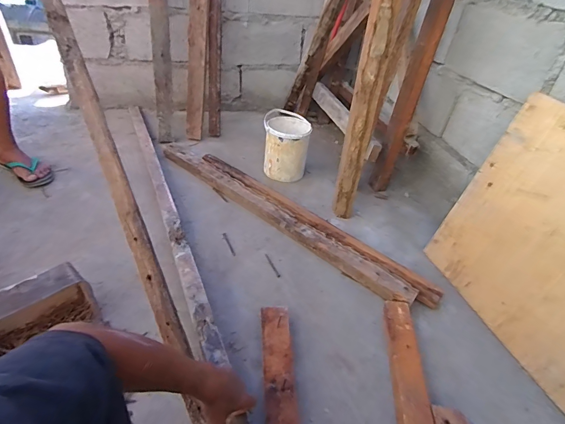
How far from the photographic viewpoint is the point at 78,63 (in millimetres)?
740

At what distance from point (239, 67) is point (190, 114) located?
41.7cm

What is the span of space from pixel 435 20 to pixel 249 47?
0.917 metres

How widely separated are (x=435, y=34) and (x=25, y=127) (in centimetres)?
168.4

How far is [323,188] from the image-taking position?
1.364m

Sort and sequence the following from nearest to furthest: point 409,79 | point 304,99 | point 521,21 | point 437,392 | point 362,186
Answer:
point 437,392
point 521,21
point 409,79
point 362,186
point 304,99

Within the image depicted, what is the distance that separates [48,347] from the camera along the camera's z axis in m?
0.316

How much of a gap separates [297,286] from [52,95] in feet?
5.563

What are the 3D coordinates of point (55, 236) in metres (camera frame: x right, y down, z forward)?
(-0.665, 0.071, 1.042)

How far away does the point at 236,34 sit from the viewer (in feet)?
5.492

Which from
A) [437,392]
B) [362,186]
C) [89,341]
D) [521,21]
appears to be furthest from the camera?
[362,186]

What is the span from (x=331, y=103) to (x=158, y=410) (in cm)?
135.1

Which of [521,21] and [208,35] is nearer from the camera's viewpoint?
[521,21]

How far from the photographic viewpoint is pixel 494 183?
0.934 m

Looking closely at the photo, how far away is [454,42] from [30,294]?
1.421 meters

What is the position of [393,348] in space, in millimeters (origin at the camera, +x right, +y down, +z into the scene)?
(253, 309, 788)

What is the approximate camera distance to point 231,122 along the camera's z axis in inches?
70.00

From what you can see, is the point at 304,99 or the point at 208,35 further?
the point at 304,99

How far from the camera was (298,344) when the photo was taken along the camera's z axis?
82.0 centimetres

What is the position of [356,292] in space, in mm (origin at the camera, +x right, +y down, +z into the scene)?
(208, 223, 968)

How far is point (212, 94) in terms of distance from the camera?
1.553m

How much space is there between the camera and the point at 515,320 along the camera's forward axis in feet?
2.788
